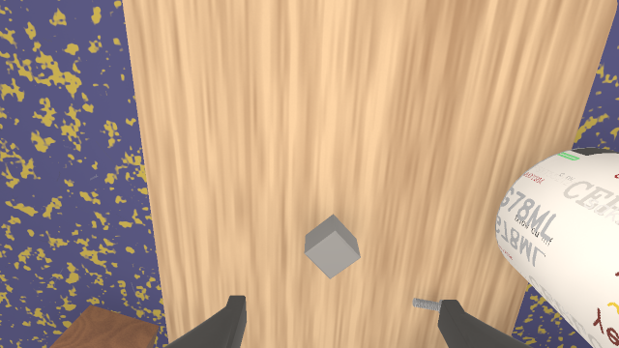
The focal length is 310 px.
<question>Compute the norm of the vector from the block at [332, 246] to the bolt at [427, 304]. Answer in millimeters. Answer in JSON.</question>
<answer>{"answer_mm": 74}</answer>
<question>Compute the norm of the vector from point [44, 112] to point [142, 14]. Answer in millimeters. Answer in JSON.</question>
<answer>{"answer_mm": 71}</answer>
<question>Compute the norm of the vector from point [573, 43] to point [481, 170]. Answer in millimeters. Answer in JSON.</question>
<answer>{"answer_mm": 66}</answer>
